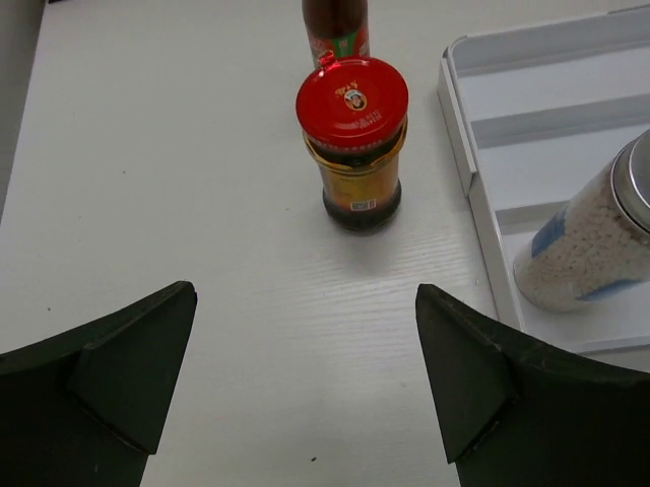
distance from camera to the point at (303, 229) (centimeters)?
about 35.2cm
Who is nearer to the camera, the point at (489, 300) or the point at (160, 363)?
the point at (160, 363)
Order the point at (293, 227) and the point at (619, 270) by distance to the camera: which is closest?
the point at (619, 270)
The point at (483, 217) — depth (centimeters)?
about 30.2cm
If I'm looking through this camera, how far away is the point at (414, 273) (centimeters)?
about 32.3cm
